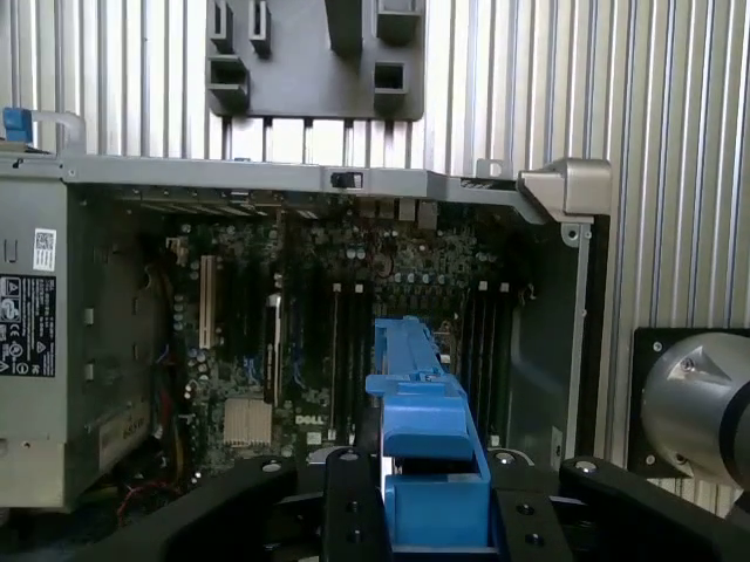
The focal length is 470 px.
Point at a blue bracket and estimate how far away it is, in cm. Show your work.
Location: (19, 125)
Edges: (17, 108), (17, 141)
Size in the image = 141 - 108 = 33 px
Real size ≈ 2.0 cm
Distance from the camera = focal length × real size / size in the image = 470 × 2.0 / 33 = 28.5 cm
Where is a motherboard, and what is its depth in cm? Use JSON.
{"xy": [283, 289], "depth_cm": 38.6}
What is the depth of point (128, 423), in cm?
38.1
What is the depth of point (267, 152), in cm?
45.5
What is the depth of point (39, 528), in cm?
34.6
